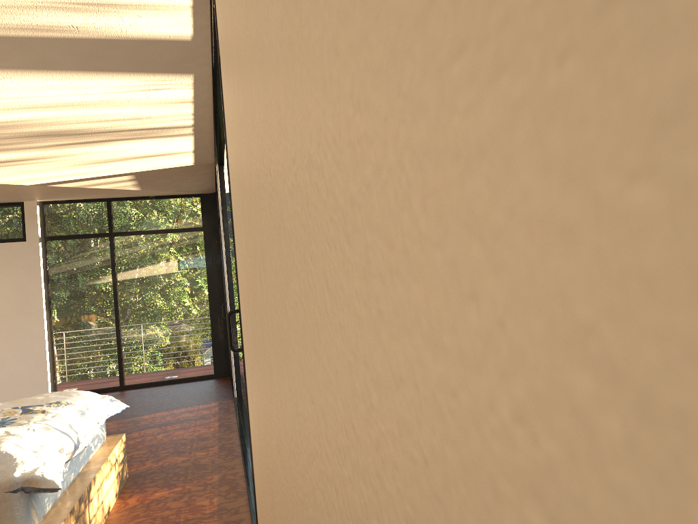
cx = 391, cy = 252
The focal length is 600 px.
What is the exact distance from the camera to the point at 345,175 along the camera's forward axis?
0.22 metres

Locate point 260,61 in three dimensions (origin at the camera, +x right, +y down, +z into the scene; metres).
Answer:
(-0.11, -0.16, 0.49)

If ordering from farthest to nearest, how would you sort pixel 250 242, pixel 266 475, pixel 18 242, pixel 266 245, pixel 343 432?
pixel 18 242 → pixel 266 475 → pixel 250 242 → pixel 266 245 → pixel 343 432

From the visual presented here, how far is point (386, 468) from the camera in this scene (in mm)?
192

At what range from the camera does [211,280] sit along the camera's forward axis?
8.10 meters

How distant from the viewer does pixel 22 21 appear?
2676 mm

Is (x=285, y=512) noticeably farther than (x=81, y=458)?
No

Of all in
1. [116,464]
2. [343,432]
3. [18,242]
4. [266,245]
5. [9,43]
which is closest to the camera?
[343,432]

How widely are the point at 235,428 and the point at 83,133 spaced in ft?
8.31

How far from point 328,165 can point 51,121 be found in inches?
175

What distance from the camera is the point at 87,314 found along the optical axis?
7663 millimetres

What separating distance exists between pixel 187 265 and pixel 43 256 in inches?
68.0

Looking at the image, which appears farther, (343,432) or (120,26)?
(120,26)

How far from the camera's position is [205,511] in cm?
301

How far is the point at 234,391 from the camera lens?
6279mm

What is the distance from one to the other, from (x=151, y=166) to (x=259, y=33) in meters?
5.90

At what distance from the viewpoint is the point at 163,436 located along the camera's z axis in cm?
481

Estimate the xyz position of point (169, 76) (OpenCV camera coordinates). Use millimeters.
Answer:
(-1368, -1091, 3718)

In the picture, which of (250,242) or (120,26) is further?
(120,26)

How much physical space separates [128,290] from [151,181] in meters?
1.97

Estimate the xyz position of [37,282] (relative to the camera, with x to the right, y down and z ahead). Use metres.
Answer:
(-4.37, 0.37, 7.44)

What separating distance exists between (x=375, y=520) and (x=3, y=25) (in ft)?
10.5

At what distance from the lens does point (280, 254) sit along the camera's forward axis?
456 millimetres
